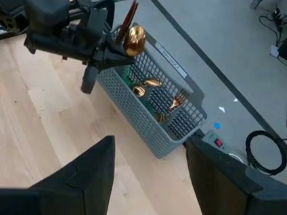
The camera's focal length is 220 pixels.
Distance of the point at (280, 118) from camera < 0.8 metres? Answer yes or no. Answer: No
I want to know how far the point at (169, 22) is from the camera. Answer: 2.13 metres
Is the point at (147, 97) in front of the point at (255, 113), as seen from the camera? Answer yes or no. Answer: Yes
